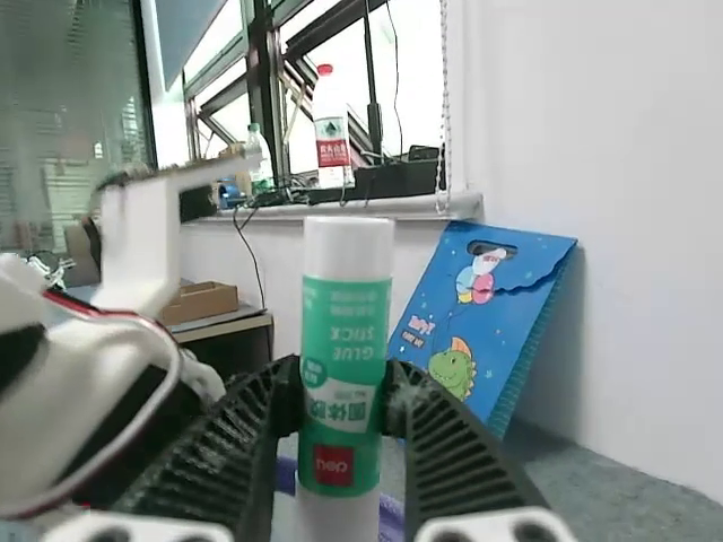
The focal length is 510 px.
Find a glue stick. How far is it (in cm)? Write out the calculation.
Pixel: (347, 339)
Edges: (302, 378), (382, 381)
Span in pixels = sqrt((382 - 302)**2 + (381 - 378)**2) = 80 px
Real span ~ 1.9 cm
Distance = focal length * real span / span in pixels = 510 * 1.9 / 80 = 12.1 cm
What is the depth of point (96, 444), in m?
0.12
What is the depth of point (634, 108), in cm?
44.6
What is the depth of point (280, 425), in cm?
11.0
